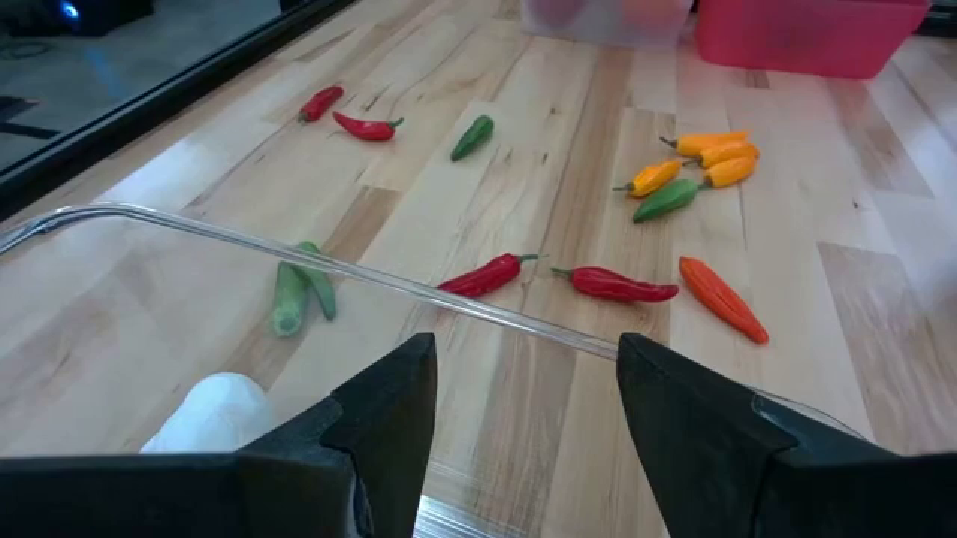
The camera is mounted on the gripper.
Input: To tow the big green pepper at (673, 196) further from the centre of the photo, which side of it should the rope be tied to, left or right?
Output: right
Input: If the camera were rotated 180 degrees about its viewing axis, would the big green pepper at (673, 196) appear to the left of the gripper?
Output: yes
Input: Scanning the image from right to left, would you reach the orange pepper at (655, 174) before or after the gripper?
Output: before
